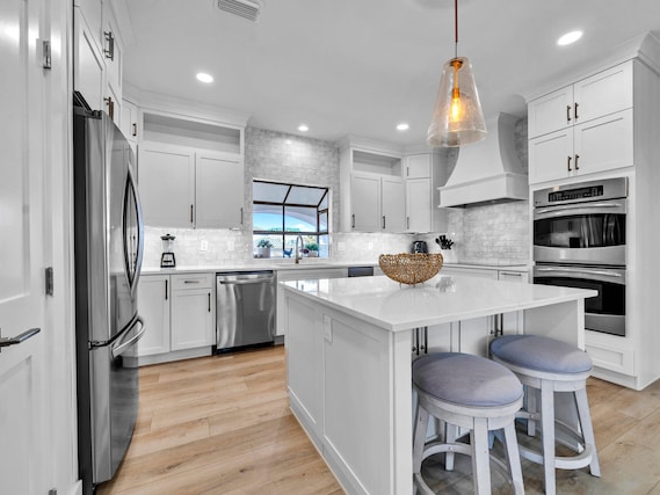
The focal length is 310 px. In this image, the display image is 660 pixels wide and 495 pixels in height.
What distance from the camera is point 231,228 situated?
3883 millimetres

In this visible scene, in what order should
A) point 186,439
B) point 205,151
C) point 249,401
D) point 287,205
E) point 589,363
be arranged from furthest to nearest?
point 287,205 > point 205,151 > point 249,401 > point 186,439 > point 589,363

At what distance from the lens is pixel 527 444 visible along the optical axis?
173 centimetres

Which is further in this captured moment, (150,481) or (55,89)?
(150,481)

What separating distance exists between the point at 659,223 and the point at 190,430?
4.03 metres

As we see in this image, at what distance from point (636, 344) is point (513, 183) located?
1913mm

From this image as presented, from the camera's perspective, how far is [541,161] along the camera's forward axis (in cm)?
303

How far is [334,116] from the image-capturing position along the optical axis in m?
3.82

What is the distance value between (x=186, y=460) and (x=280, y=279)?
2.13 meters

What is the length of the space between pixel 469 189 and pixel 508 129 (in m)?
0.84

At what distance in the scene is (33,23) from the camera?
107 centimetres

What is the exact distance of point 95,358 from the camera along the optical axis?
1.43 meters

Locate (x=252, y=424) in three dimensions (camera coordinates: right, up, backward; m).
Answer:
(-0.51, -1.16, -2.03)

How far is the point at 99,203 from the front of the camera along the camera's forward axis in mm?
1398

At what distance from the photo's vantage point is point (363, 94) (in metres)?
3.28

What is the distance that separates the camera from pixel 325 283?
204 cm

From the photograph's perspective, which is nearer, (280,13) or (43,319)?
(43,319)

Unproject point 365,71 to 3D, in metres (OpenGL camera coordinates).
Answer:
(0.33, 1.62, -2.85)

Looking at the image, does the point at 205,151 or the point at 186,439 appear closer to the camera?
the point at 186,439

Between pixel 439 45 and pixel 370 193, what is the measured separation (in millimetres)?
2349

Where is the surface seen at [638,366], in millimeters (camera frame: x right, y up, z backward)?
(2448, -947, -2402)

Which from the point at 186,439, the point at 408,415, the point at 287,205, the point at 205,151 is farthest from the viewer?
the point at 287,205

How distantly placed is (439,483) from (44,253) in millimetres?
1945
